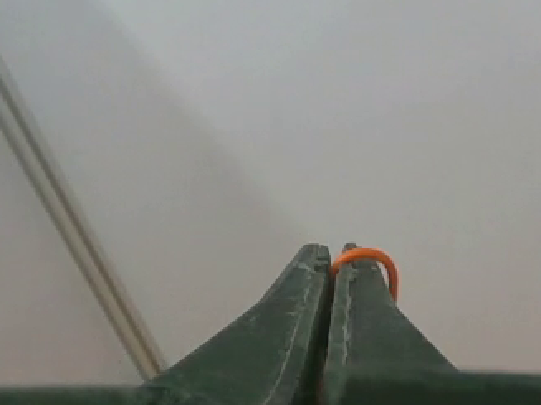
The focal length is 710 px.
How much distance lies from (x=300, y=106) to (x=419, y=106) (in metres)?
0.114

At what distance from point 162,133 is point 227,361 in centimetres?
65.4

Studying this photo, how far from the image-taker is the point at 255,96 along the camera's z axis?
60.9 cm

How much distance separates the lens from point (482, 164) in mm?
498

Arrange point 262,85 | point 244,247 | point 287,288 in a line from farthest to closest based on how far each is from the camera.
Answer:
point 244,247
point 262,85
point 287,288

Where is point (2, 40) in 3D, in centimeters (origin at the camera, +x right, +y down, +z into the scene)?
(-29.3, -18.0, 81.7)

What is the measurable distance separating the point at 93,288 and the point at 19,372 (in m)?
0.135

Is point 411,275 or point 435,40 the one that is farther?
point 411,275

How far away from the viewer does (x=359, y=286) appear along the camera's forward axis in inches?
4.51

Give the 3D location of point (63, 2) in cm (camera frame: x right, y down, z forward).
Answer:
(-19.7, -19.4, 70.6)

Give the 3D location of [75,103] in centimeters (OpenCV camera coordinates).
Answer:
(-20.9, -10.8, 79.7)

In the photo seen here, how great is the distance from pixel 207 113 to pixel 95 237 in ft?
1.172

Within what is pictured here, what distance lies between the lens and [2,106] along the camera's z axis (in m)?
0.863

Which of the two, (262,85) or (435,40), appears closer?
(435,40)

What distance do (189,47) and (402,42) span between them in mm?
217

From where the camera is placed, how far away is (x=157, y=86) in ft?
2.261

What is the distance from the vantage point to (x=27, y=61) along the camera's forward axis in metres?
0.811

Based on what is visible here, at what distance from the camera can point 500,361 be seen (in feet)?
1.967

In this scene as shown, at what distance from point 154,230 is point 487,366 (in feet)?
1.360

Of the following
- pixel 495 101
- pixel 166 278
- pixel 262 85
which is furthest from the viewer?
pixel 166 278

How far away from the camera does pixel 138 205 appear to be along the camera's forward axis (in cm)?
84.0

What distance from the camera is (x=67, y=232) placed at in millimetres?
940

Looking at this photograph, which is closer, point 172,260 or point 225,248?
point 225,248
